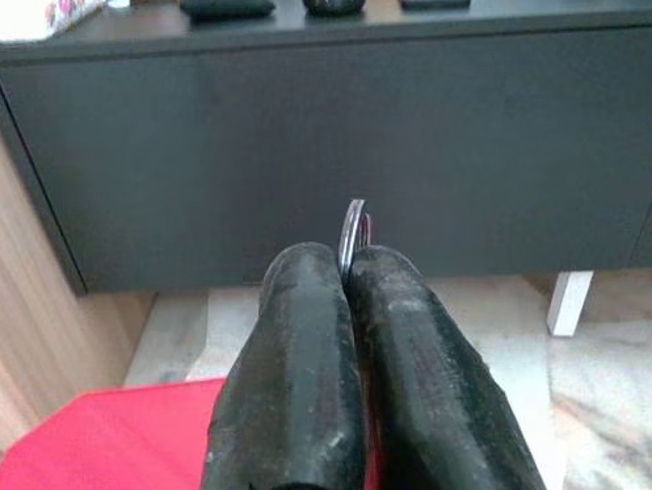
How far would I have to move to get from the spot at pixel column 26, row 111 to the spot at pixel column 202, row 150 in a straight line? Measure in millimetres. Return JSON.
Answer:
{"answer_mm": 199}
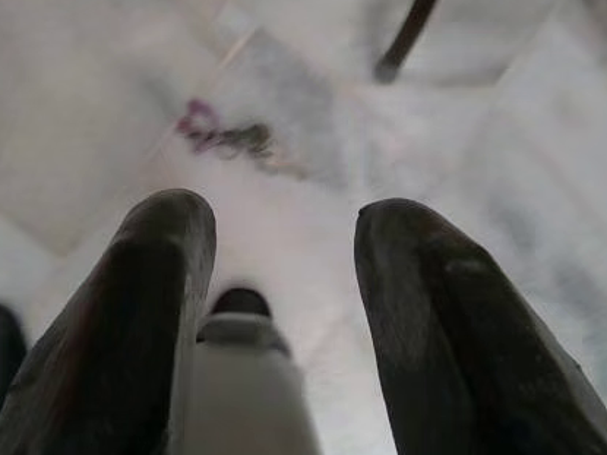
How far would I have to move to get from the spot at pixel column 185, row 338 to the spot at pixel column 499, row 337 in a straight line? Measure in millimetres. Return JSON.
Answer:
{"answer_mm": 34}
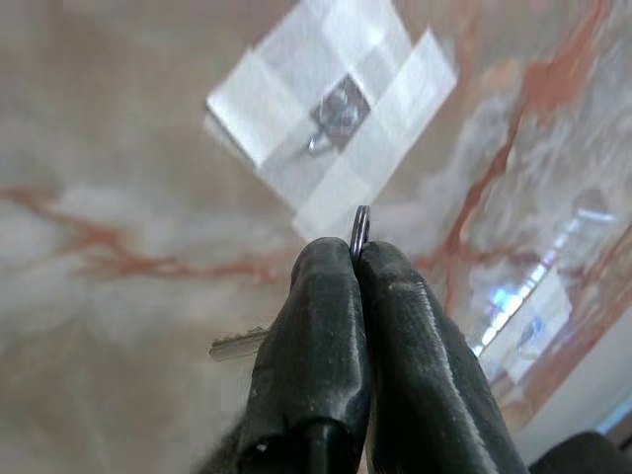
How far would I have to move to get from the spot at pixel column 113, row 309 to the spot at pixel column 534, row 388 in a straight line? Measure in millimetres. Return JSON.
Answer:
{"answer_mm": 492}
